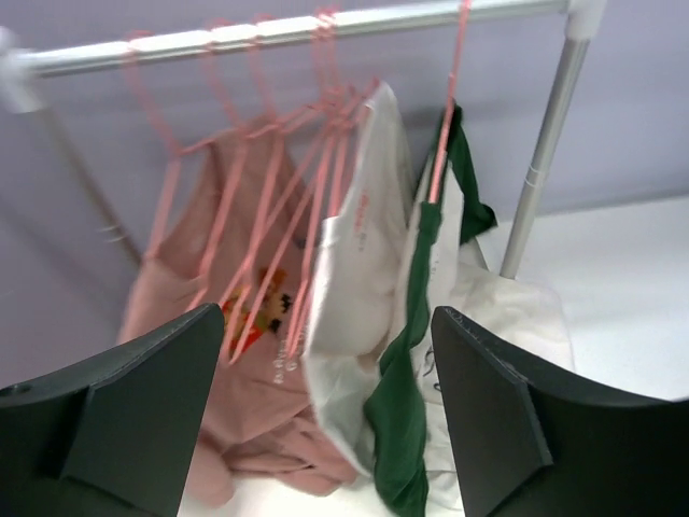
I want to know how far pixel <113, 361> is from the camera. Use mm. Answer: 91mm
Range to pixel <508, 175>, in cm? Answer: 74.7cm
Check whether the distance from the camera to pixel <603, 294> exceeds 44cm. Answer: yep
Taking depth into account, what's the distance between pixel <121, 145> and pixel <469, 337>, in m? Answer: 0.636m
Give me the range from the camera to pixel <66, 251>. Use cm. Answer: 55.7cm
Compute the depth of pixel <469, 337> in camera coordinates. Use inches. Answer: 4.3in
